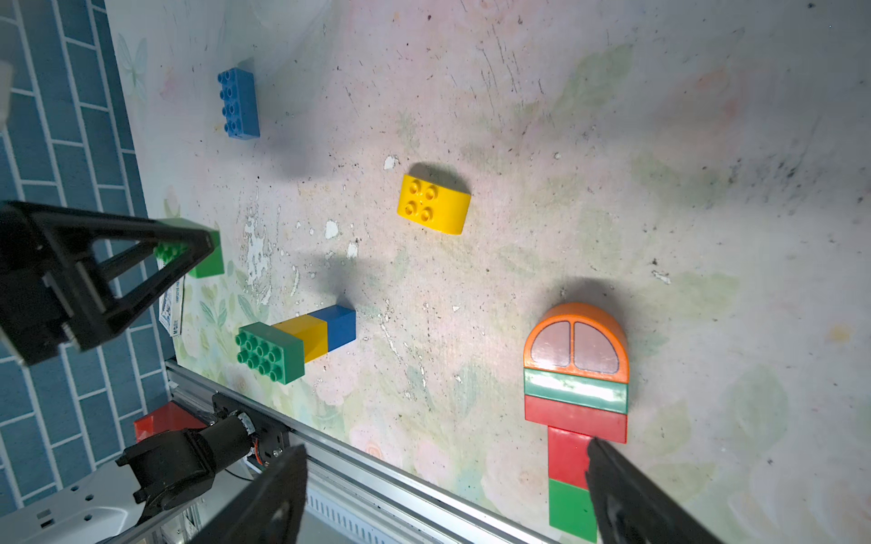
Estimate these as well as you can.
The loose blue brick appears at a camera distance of 34.4 cm.
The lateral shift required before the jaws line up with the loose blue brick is 22.9 cm to the left.
